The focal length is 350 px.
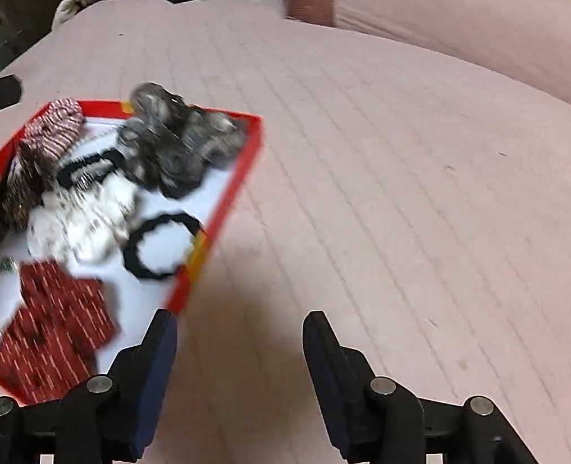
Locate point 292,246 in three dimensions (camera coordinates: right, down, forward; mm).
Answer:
(5, 10, 235)

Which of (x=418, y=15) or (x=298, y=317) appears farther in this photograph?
(x=418, y=15)

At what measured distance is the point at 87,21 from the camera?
21.62 inches

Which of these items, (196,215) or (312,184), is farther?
(312,184)

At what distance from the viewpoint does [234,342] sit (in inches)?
7.61

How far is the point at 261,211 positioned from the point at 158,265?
0.085 meters

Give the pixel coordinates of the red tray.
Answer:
[156,297]

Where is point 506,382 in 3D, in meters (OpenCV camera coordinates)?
(0.146, 0.095, 0.174)

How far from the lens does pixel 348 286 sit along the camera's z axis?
21.7 centimetres

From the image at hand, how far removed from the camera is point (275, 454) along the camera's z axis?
0.155m

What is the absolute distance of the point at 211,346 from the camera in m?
0.191

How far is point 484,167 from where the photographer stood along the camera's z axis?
0.282m

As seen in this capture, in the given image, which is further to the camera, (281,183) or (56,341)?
(281,183)

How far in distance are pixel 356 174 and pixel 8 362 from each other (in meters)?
0.284

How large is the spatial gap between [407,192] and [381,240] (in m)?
0.055

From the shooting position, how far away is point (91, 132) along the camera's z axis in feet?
0.992

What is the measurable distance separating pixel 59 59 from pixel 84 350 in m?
0.558

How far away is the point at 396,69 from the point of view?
1.255 ft
